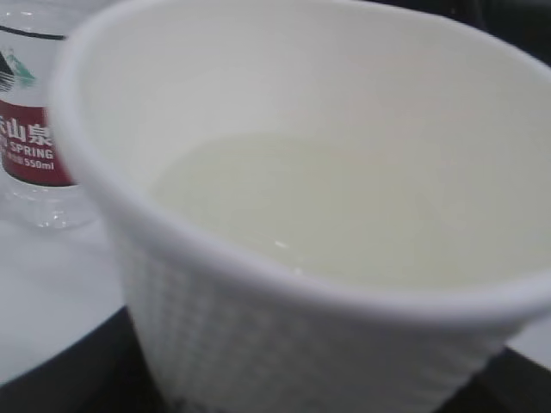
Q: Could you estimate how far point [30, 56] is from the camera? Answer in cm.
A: 22 cm
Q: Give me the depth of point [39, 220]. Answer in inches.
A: 11 in
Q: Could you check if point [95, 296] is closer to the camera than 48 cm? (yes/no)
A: yes
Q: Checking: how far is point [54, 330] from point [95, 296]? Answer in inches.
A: 1 in
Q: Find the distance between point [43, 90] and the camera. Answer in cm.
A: 22 cm
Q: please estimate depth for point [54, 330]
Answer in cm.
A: 22 cm
